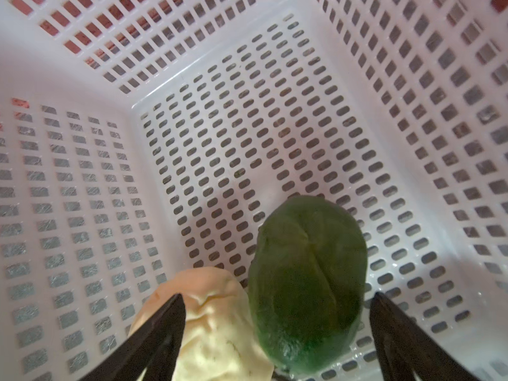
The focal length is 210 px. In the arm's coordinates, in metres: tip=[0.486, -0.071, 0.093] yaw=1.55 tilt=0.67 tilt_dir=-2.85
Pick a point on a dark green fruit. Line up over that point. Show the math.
Dark green fruit: pixel (305, 283)
Spot straight below the gripper: (272, 307)
Offset right in the picture: about 0.015 m
Offset up in the picture: about 0.010 m
Picture right, in the arm's axes = (cos(yaw), sin(yaw)) = (cos(1.55), sin(1.55)) = (0.021, 1.000)
Picture up, in the arm's axes = (-sin(yaw), cos(yaw)) = (-1.000, 0.021)
Move = offset right * picture right + offset up * picture up = 0.015 * (0.021, 1.000) + 0.010 * (-1.000, 0.021) = (-0.010, 0.015) m
Goal = tip + move = (0.486, -0.071) + (-0.010, 0.015) = (0.476, -0.056) m
Distance to move = sqrt((-0.010)^2 + 0.015^2) = 0.018 m
Lined up to begin with (within 0.02 m)? 0.018 < 0.02, so yes
